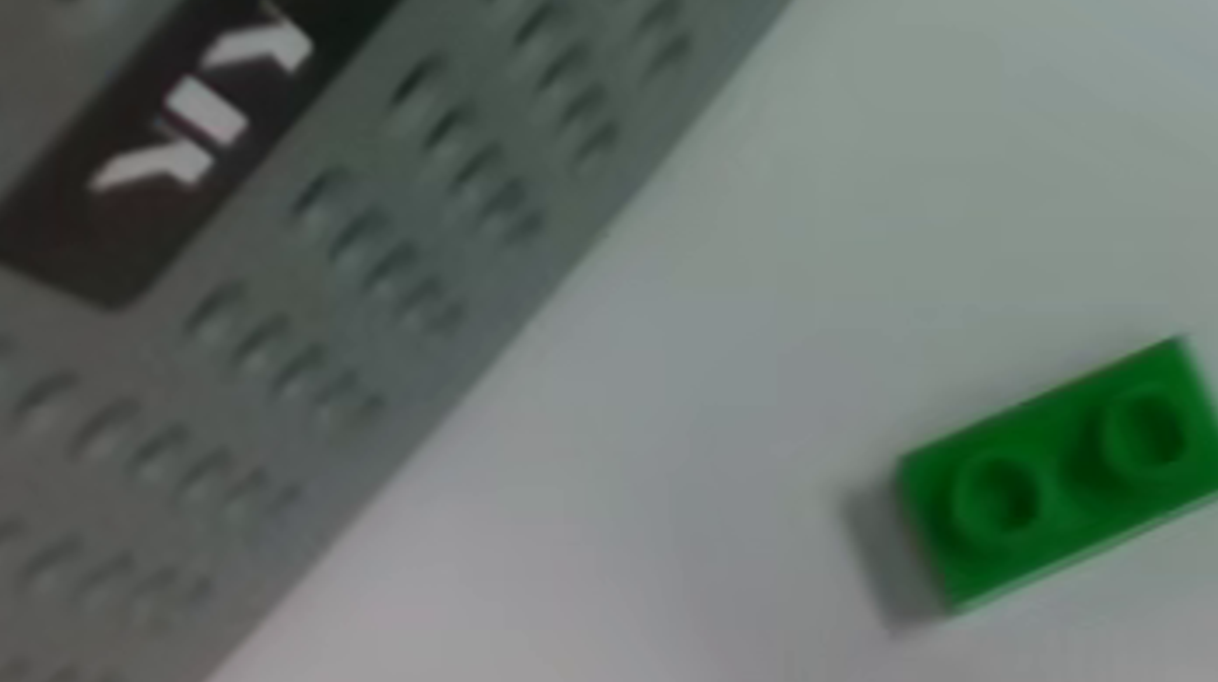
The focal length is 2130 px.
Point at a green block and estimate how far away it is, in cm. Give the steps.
Pixel: (1065, 473)
Edge pixels: (920, 537), (1217, 406)
Size in pixels = sqrt((1217 - 920)^2 + (537 - 406)^2) = 325 px
Actual size: about 3.2 cm
Depth = focal length * actual size / size in pixels = 2130 * 3.2 / 325 = 21.0 cm
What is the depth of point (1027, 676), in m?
0.212
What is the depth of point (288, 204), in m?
0.141
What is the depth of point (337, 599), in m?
0.216
